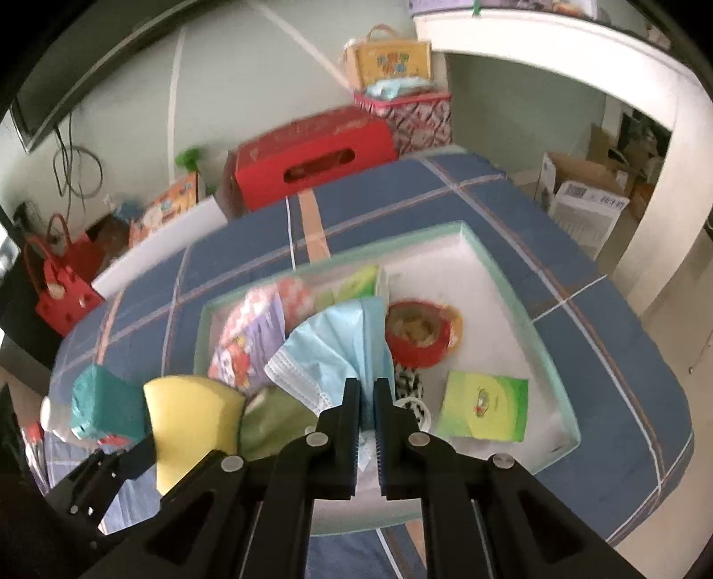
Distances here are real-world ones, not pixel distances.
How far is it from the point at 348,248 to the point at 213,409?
0.769ft

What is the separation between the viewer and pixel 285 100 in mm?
551

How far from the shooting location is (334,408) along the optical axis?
0.323ft

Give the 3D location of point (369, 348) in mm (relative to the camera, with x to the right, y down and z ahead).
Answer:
(4, 15, 118)

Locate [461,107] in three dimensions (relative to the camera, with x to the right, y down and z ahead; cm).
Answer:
(34.4, -70.7, 69.2)

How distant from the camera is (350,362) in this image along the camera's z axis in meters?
0.123

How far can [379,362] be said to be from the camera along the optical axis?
0.392ft

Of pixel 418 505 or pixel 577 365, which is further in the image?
pixel 577 365

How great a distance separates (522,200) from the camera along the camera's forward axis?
12.15 inches

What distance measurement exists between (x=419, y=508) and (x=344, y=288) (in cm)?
18.6

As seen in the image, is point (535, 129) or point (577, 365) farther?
point (535, 129)

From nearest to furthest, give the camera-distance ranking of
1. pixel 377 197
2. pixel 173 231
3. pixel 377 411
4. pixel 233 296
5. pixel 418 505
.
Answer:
1. pixel 377 411
2. pixel 418 505
3. pixel 233 296
4. pixel 377 197
5. pixel 173 231

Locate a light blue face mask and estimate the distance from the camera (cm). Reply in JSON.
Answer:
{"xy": [339, 339], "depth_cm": 12.5}

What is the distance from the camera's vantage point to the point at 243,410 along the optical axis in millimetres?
151

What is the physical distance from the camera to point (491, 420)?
16.4 cm

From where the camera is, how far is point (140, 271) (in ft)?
1.482

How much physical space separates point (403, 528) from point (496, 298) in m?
0.210

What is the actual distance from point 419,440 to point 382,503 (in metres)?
0.135
